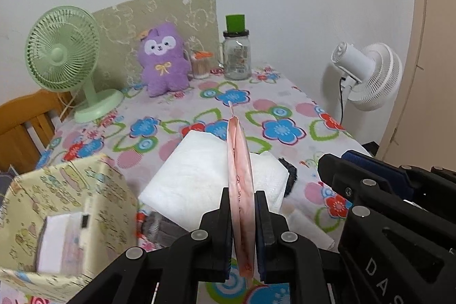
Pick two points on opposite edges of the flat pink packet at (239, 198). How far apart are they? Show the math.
Real size ≈ 1.2 cm
Endpoints: (229, 199), (254, 197)
Apparent size = √((254 − 229)² + (199 − 197)²) = 25 px
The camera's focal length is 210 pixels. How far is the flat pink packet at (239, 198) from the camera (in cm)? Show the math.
Depth = focal length × real size ÷ apparent size = 210 × 1.2 ÷ 25 = 10.1 cm
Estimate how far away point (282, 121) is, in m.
0.416
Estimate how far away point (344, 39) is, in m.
0.758
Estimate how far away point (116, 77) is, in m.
0.595
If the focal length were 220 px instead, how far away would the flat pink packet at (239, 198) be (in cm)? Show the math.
Depth = focal length × real size ÷ apparent size = 220 × 1.2 ÷ 25 = 10.6 cm
